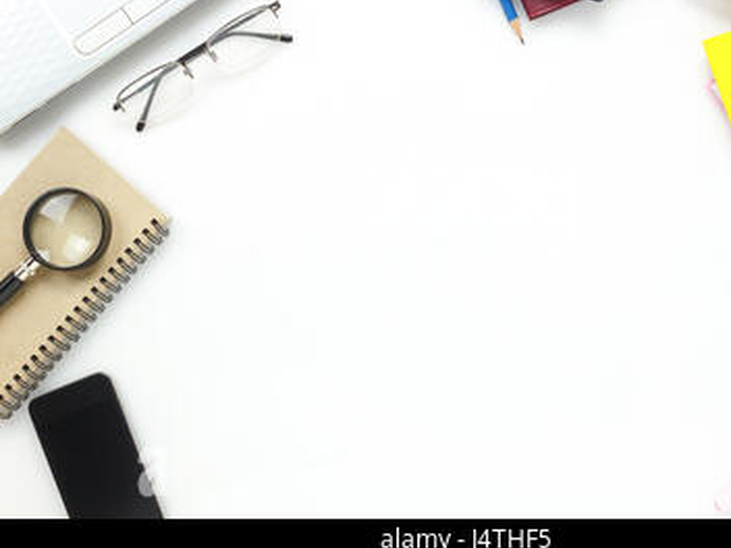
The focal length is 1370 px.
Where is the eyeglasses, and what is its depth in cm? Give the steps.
Pixel: (219, 48)
Endpoints: (123, 113), (277, 19)
Apparent span = √((277 - 123)² + (113 - 19)²) = 180 px
Real span ≈ 12.2 cm
Distance = focal length · real span / apparent span = 1370 · 12.2 / 180 = 92.9 cm
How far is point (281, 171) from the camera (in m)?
0.940
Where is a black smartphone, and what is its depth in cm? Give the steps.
Pixel: (92, 451)
Endpoints: (61, 389), (127, 517)
Apparent span = √((127 - 61)² + (517 - 389)²) = 144 px
Real span ≈ 10.0 cm
Distance = focal length · real span / apparent span = 1370 · 10.0 / 144 = 95.1 cm
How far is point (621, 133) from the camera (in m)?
0.928
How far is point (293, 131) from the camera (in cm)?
93.9
